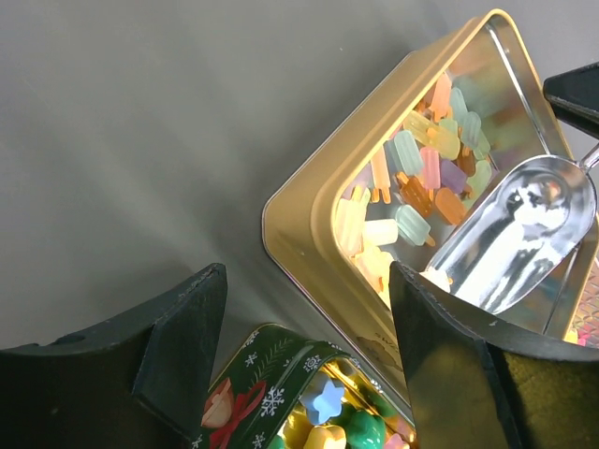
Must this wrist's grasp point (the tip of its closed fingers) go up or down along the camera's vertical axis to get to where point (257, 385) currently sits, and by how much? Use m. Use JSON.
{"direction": "down", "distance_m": 0.042}

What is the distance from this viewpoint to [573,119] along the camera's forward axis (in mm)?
216

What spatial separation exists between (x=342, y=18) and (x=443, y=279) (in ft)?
0.524

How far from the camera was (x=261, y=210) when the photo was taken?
17.5 cm

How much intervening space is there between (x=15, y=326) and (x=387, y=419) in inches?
6.98

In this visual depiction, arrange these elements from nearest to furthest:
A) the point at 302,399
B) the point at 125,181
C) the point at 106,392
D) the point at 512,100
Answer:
the point at 106,392 → the point at 125,181 → the point at 302,399 → the point at 512,100

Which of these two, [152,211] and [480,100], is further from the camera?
[480,100]

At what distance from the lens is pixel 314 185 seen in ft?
0.476

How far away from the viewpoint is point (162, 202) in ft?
0.494

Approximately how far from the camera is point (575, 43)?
375 mm

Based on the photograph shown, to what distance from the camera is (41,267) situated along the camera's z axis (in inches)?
5.02

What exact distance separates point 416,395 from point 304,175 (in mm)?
101

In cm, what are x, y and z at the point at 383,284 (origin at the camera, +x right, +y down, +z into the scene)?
(4.3, 3.2, 19.8)

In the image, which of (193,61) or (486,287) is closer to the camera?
(193,61)

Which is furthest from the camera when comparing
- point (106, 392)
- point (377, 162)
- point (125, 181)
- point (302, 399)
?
point (377, 162)

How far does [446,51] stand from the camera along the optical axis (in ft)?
0.593

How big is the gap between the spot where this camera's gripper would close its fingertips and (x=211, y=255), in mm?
44

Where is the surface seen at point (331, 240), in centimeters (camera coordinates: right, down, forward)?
(0.9, 0.5, 12.6)

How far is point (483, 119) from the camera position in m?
0.251

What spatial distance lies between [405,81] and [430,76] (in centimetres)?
2.1

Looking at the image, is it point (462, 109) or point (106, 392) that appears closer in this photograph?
point (106, 392)

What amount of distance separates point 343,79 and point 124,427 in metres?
0.190

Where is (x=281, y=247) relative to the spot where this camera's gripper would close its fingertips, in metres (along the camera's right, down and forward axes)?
(-0.011, -0.009, 0.013)

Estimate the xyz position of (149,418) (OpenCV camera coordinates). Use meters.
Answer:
(-0.034, 0.042, 0.079)

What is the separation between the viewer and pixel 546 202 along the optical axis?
0.199m

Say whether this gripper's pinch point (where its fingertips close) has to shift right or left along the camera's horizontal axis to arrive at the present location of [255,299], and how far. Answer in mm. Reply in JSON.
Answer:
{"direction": "left", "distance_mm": 24}

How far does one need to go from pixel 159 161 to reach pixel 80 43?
0.168ft
